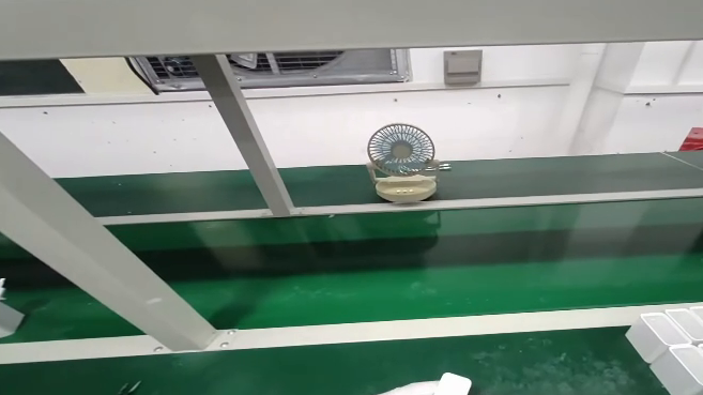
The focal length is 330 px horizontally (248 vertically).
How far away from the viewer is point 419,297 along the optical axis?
49.7 cm

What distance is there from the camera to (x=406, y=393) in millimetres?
262

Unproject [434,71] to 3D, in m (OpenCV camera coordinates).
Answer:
(0.489, -0.916, 2.091)

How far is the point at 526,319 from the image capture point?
358 millimetres

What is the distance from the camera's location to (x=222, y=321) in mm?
506

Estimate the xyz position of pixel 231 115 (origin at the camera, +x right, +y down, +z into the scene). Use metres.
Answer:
(-0.200, -0.179, 0.719)

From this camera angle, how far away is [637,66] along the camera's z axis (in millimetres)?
1534

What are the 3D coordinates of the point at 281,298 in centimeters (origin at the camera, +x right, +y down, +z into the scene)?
(-11.2, 21.3, 54.2)

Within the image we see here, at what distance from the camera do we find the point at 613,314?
33.8cm

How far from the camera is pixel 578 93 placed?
6.352 feet

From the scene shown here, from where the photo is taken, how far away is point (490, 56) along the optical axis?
6.335 feet

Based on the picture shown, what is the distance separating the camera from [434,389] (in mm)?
262
